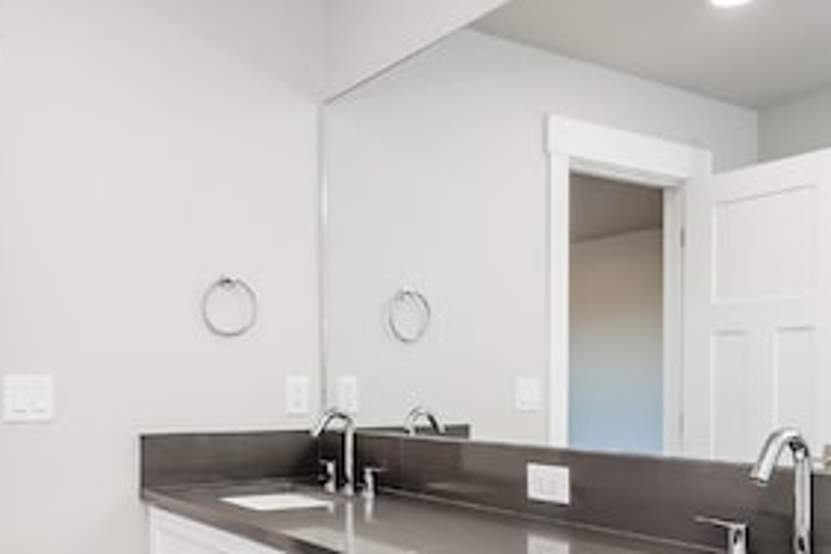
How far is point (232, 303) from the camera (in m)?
2.537
